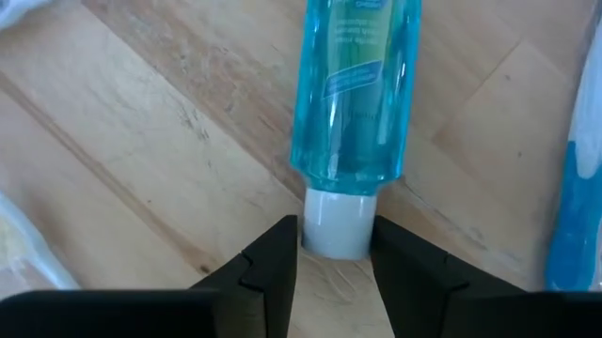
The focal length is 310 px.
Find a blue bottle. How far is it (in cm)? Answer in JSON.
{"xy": [356, 89], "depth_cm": 8.5}
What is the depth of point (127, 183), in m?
0.111
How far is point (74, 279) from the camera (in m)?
0.114
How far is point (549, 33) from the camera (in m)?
0.096
